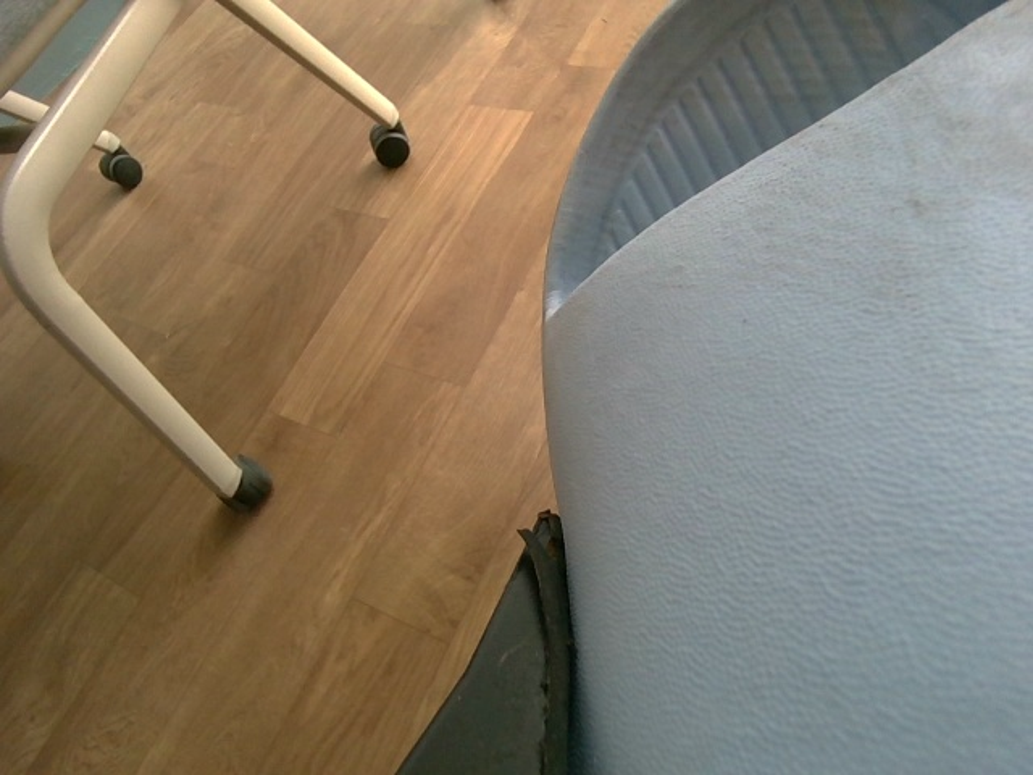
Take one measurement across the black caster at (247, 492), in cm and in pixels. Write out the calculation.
Actual size: about 5.3 cm
Edges: (242, 511), (257, 463)
Size in the image = sqrt((257 - 242)^2 + (511 - 463)^2) = 50 px
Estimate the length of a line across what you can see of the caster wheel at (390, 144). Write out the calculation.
Actual size: about 6.0 cm
Edges: (384, 126), (398, 167)
Size in the image = sqrt((398 - 384)^2 + (167 - 126)^2) = 43 px
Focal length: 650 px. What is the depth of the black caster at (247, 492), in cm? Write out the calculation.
Depth = focal length * actual size / size in the image = 650 * 5.3 / 50 = 68.9 cm
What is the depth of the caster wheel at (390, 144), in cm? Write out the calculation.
Depth = focal length * actual size / size in the image = 650 * 6.0 / 43 = 90.7 cm
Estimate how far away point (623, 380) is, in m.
0.075
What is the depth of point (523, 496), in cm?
61.4
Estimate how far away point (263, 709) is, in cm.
59.0
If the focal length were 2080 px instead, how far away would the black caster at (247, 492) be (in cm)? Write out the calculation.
Depth = focal length * actual size / size in the image = 2080 * 5.3 / 50 = 220.5 cm
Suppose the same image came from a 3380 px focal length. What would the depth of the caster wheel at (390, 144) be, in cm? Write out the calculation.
Depth = focal length * actual size / size in the image = 3380 * 6.0 / 43 = 471.6 cm
